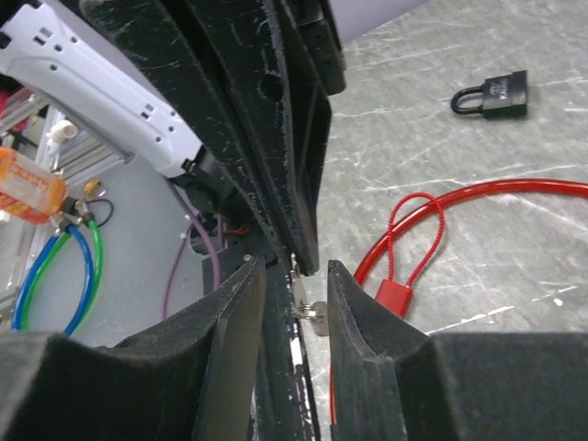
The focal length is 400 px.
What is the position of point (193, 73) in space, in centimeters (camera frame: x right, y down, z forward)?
(-3.1, -4.5, 12.3)

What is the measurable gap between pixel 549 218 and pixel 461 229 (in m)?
0.086

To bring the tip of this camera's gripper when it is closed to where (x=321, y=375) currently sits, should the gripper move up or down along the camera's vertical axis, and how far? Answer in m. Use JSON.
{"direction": "down", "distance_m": 0.147}

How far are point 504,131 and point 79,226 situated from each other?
714mm

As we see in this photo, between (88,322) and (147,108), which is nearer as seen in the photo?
(147,108)

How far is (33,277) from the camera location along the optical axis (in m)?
0.722

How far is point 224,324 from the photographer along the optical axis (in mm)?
85

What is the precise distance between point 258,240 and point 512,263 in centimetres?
30.6

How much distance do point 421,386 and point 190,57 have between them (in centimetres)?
11.3

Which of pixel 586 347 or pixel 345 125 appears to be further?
pixel 345 125

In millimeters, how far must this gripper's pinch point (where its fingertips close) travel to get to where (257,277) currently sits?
27

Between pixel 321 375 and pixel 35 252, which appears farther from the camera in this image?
pixel 35 252

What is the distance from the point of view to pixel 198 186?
467mm

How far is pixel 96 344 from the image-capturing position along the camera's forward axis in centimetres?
59.3

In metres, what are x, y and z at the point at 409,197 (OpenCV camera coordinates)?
(0.130, -0.026, 0.445)

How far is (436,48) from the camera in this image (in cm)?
57.7

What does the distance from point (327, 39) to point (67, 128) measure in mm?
975

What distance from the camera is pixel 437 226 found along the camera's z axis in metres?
0.445

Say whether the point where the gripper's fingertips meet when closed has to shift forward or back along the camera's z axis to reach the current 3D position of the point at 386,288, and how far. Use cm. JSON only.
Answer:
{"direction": "forward", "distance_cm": 26.7}

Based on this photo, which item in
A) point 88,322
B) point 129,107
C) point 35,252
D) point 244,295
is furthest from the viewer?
point 35,252

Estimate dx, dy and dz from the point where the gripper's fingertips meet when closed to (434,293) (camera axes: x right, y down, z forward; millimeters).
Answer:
(147, 58, 262)

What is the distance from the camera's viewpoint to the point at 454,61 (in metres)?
0.550

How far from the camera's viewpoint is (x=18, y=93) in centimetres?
122.2

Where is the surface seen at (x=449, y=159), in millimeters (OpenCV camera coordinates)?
(190, -75, 478)

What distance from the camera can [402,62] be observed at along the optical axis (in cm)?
59.4

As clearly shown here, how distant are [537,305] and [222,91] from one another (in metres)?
0.363

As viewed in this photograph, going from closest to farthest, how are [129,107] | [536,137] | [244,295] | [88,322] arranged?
[244,295] < [129,107] < [536,137] < [88,322]
